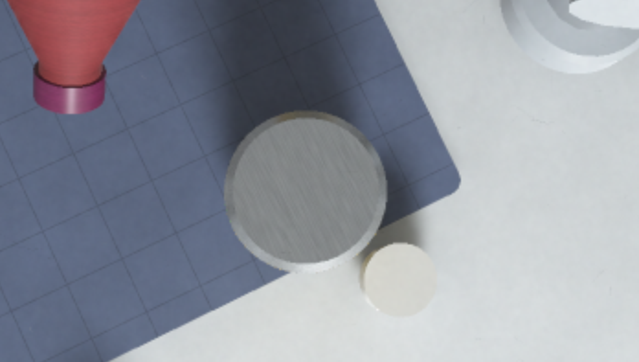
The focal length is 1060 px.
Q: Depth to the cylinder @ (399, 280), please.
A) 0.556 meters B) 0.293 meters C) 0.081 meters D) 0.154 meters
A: A
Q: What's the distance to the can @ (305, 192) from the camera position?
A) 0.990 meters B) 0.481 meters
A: B
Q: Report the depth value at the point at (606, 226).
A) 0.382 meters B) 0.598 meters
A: B
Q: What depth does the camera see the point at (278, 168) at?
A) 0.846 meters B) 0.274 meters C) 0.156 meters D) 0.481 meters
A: D
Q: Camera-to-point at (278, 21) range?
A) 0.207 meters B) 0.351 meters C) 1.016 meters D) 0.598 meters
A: D
